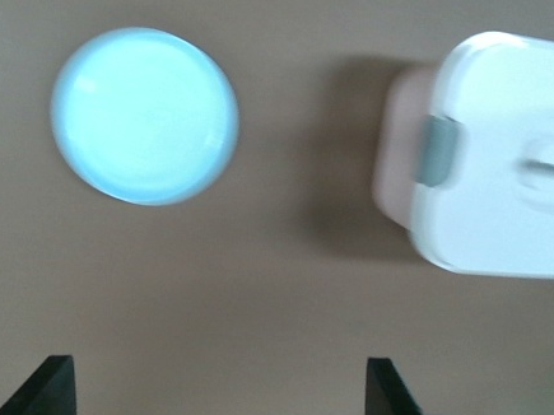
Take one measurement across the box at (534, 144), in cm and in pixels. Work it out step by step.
True span ≈ 24.7 cm
Edge pixels: (527, 277), (540, 40)
Apparent span = √((540 - 527)² + (277 - 40)²) = 237 px
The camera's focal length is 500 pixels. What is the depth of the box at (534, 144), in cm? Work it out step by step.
Distance = focal length · true span / apparent span = 500 · 24.7 / 237 = 52.1 cm
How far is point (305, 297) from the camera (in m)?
0.643
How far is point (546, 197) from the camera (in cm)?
51.3
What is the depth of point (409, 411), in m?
0.118
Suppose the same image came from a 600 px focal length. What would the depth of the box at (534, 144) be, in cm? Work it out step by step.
Distance = focal length · true span / apparent span = 600 · 24.7 / 237 = 62.5 cm
